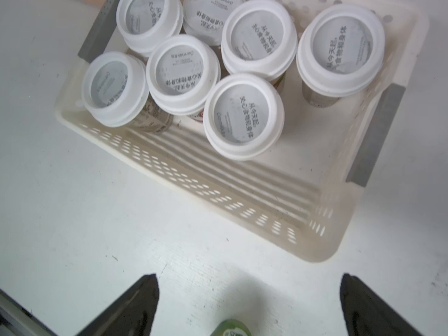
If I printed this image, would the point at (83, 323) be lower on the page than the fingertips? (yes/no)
yes

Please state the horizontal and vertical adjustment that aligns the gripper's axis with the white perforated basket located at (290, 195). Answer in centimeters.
right by 5.1 cm, down by 4.2 cm

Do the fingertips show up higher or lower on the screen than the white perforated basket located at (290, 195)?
lower

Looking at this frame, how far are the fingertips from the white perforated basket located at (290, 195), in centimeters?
15.3 cm

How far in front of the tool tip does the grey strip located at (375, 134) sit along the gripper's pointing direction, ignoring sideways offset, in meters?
0.088 m

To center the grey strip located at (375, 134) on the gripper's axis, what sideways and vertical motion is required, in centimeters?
right by 9.7 cm, up by 4.1 cm

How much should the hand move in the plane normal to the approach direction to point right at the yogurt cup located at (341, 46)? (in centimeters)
right by 8.2 cm, up by 9.8 cm

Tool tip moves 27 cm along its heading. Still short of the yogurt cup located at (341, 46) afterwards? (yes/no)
no

